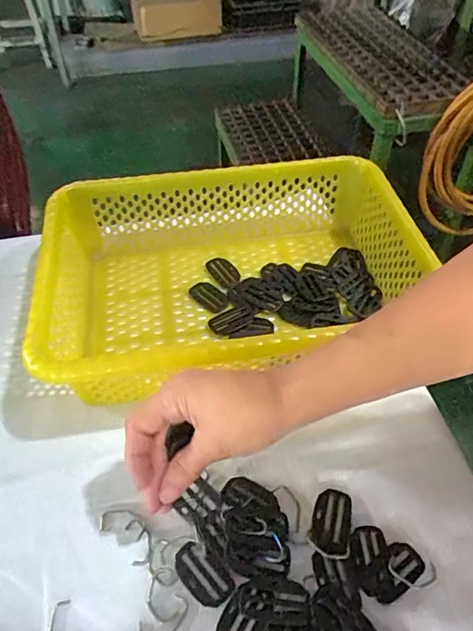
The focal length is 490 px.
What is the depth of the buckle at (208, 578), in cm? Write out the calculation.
Endpoints: (180, 548), (225, 601)
True size ≈ 4.9 cm
Size in the image = √((225 − 180)² + (601 − 548)²) = 70 px
Depth = focal length × true size ÷ size in the image = 490 × 4.9 ÷ 70 = 34.3 cm
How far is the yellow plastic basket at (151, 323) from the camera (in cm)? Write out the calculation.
Endpoints: (28, 304), (439, 265)
True size ≈ 40.4 cm
Size in the image = √((439 − 28)² + (304 − 265)²) = 413 px
Depth = focal length × true size ÷ size in the image = 490 × 40.4 ÷ 413 = 47.9 cm
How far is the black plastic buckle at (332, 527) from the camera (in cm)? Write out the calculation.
Endpoints: (333, 489), (328, 557)
True size ≈ 5.1 cm
Size in the image = √((333 − 328)² + (557 − 489)²) = 68 px
Depth = focal length × true size ÷ size in the image = 490 × 5.1 ÷ 68 = 36.8 cm
